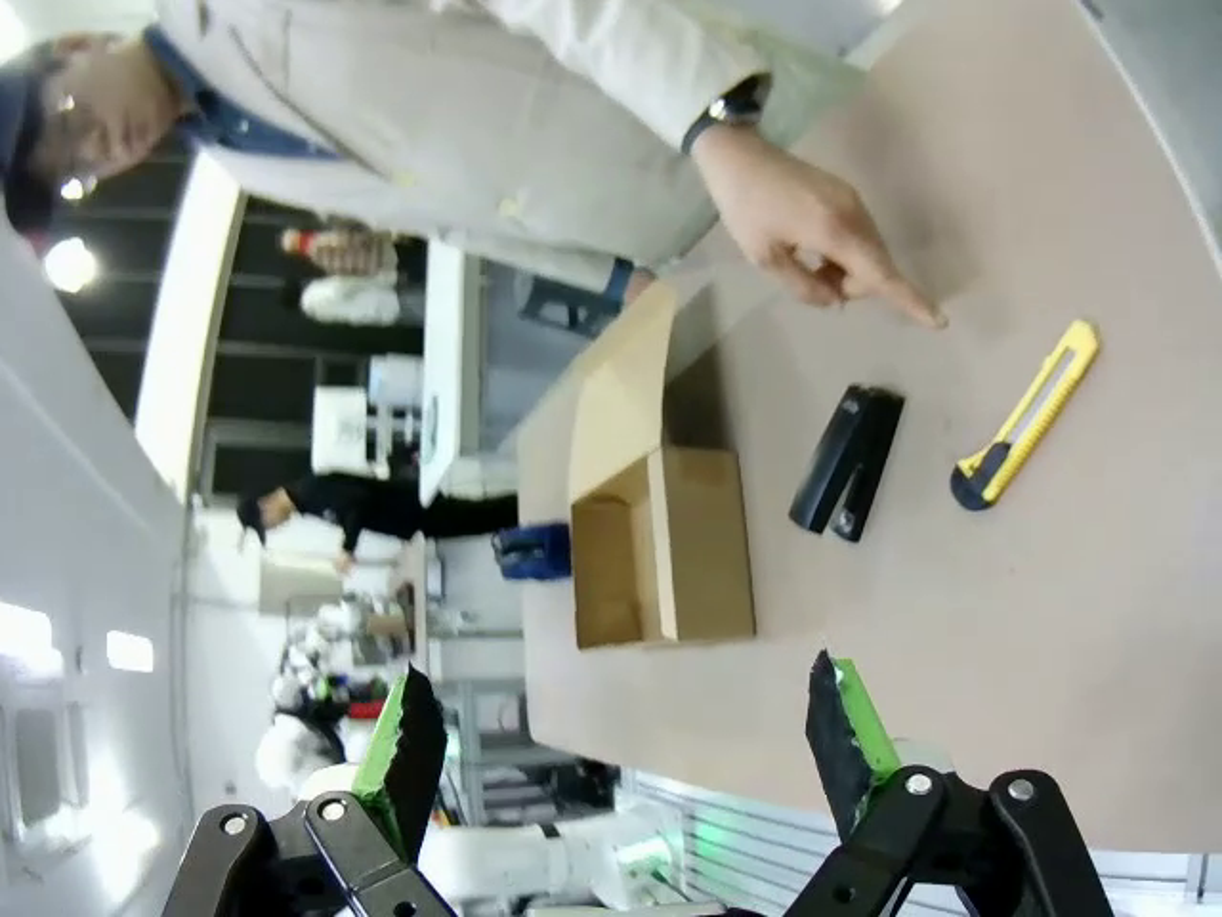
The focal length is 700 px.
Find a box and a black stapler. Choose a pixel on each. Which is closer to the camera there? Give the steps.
Box: at (659, 526), depth ≈ 63.0 cm
Black stapler: at (854, 444), depth ≈ 47.9 cm
Depths: 47.9 < 63.0
Answer: black stapler
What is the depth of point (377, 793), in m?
0.100
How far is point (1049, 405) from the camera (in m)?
0.356
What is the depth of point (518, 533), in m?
1.019
